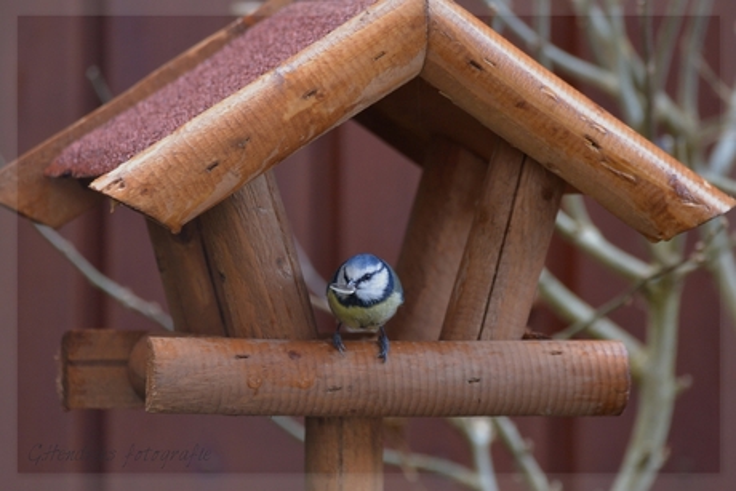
Measured point to point, the blue tit at (365,298) and the thin twig at (644,285) are 31.3 cm apart.
Judging from the image, the wooden plank at (386,384) is about 35.3 cm long.
End to end, the vertical wooden post at (436,239) spans about 17.6 cm.
The width across the blue tit works out to 5.8 cm.
